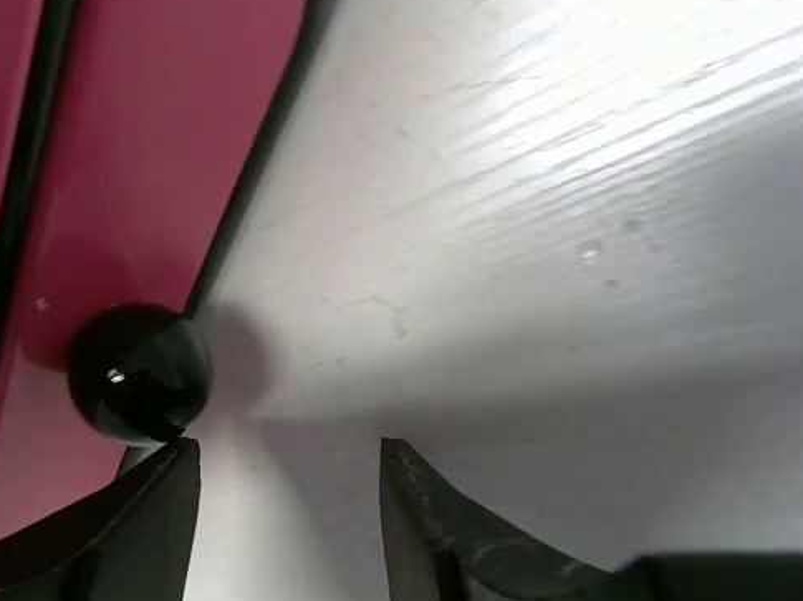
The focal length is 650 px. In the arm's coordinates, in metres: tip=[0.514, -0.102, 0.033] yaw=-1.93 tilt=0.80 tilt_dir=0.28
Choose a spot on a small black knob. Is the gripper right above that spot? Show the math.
Small black knob: pixel (138, 373)
Going straight down, the gripper lands at: (318, 434)
Gap right in the image ~ -0.012 m
Gap up in the image ~ 0.024 m
Image right, in the arm's axes = (cos(yaw), sin(yaw)) = (cos(-1.93), sin(-1.93)) = (-0.352, -0.936)
Image up, in the arm's axes = (-sin(yaw), cos(yaw)) = (0.936, -0.352)
Move = gap right * image right + gap up * image up = -0.012 * (-0.352, -0.936) + 0.024 * (0.936, -0.352) = (0.027, 0.003) m
New position = tip + move = (0.514, -0.102) + (0.027, 0.003) = (0.541, -0.099) m
Distance to move = sqrt(0.027**2 + 0.003**2) = 0.027 m
Lined up (within 0.02 m)? 0.027 >= 0.02, so no
